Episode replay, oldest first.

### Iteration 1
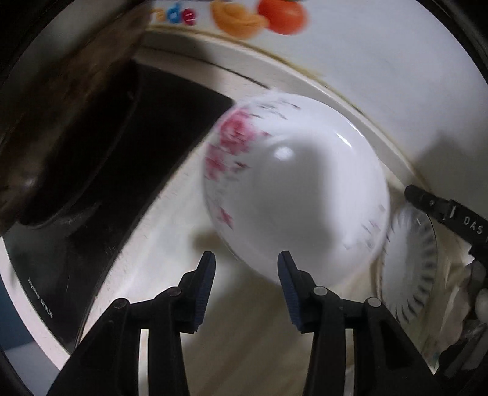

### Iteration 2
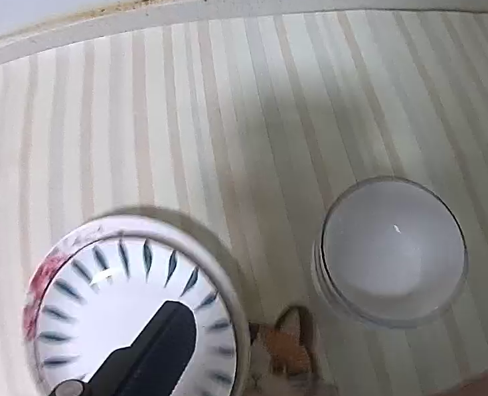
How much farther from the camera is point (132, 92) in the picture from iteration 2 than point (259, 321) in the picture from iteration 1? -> 10.4 inches
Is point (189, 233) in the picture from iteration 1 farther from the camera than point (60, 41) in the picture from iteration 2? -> Nope
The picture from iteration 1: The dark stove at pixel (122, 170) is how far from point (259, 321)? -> 9.4 inches
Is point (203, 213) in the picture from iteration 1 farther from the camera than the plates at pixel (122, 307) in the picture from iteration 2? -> Nope
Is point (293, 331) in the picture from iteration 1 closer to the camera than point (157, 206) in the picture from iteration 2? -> Yep
